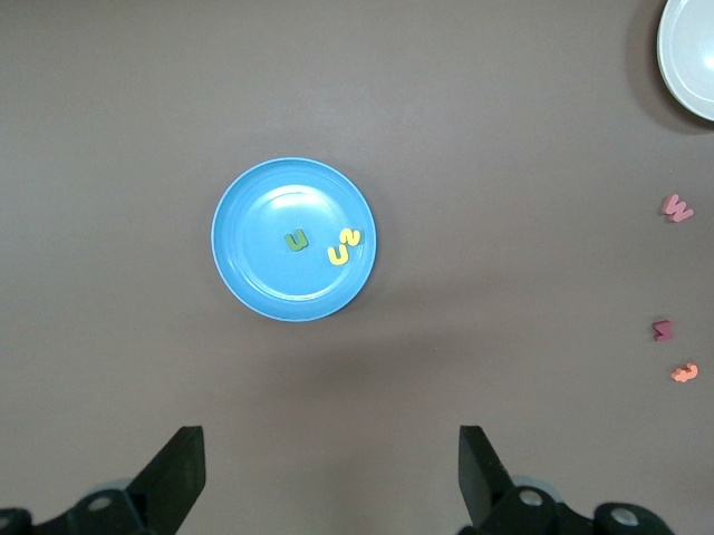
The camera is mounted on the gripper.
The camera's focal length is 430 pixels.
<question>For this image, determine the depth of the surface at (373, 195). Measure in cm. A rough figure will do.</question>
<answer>53</answer>
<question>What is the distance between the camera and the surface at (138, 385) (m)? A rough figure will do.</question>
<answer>0.57</answer>
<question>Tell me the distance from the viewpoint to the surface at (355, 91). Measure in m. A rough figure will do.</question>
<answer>0.51</answer>
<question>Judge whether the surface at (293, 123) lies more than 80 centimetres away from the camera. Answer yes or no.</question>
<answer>no</answer>
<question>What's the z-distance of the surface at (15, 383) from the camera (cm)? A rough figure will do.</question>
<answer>57</answer>
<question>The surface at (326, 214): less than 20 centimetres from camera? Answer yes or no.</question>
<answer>no</answer>
